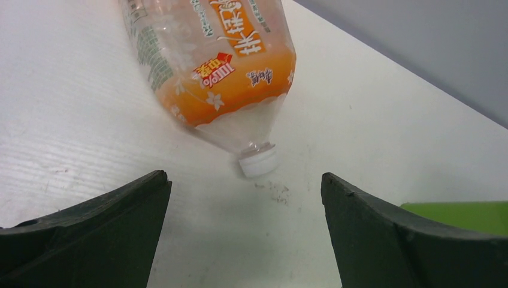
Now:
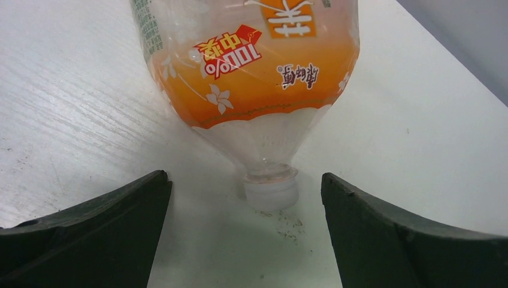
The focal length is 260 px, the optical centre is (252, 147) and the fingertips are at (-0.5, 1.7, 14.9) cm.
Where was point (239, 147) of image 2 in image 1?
[232, 132]
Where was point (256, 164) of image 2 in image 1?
[245, 145]
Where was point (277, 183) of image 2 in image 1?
[261, 154]
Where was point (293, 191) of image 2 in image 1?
[274, 158]
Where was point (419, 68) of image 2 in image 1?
[346, 60]
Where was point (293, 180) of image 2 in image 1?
[272, 150]
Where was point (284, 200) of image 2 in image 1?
[270, 165]
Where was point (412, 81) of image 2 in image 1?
[344, 70]
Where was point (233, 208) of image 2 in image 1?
[232, 186]
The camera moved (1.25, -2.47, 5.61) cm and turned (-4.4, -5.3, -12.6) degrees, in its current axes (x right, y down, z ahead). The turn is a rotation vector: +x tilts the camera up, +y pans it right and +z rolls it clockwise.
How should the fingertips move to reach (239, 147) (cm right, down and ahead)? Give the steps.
In image 1: (232, 132)
Lens distortion: small
With the camera's turn undone = (232, 132) rotated by (4.4, 5.3, 12.6) degrees = (262, 111)
Disparity in y = 111 − 147 = -36 px
Pixels from centre = 111 − 147 = -36 px
Depth = (focal length × move down − pixels from centre × move ahead) / disparity = (260 × (-2.47) − (-36) × 5.61) / (-36) = (-642.2 − (-201.96)) / (-36) = -440.24 / (-36) = 12.2 cm
Right of the camera = (x − centre x) × depth / focal length = (239 − 252) × 12.2 / 260 = -0.6 cm
Down from the camera = (y − centre y) × depth / focal length = (147 − 147) × 12.2 / 260 = 0.0 cm
Offset = (right, down, depth) − fingertips = (-0.6, 0.0, 12.2) − (-0.5, 1.7, 14.9) = (-0.1, -1.7, -2.7) cm
Between the fingers? no
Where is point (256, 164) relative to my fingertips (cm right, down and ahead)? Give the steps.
In image 1: (245, 145)
Lens distortion: small
With the camera's turn undone = (245, 145) rotated by (4.4, 5.3, 12.6) degrees = (272, 126)
Disparity in y = 126 − 164 = -38 px
Pixels from centre = 126 − 147 = -21 px
Depth = (focal length × move down − pixels from centre × move ahead) / disparity = (260 × (-2.47) − (-21) × 5.61) / (-38) = (-642.2 − (-117.81)) / (-38) = -524.39 / (-38) = 13.8 cm
Right of the camera = (x − centre x) × depth / focal length = (256 − 252) × 13.8 / 260 = 0.2 cm
Down from the camera = (y − centre y) × depth / focal length = (164 − 147) × 13.8 / 260 = 0.9 cm
Offset = (right, down, depth) − fingertips = (0.2, 0.9, 13.8) − (-0.5, 1.7, 14.9) = (0.7, -0.8, -1.1) cm
Between the fingers? maybe
